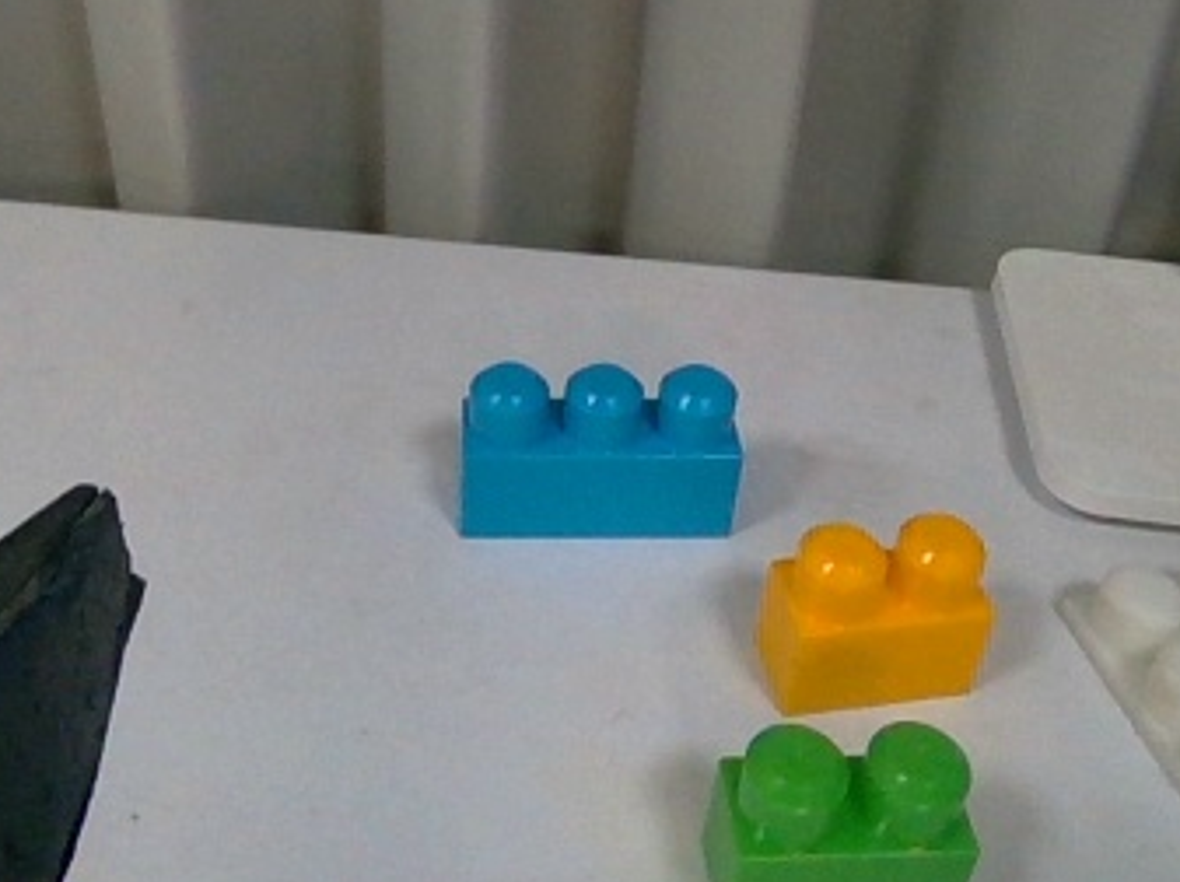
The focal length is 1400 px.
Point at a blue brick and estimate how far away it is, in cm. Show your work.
Pixel: (607, 460)
Endpoints: (463, 449), (740, 449)
Apparent span = 740 - 463 = 277 px
Physical span ≈ 9.5 cm
Distance from the camera = focal length · physical span / apparent span = 1400 · 9.5 / 277 = 48.0 cm
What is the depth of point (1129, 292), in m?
0.645
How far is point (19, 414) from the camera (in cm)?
54.7
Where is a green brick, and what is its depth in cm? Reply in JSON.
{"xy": [824, 845], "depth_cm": 35.8}
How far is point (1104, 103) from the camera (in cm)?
65.1
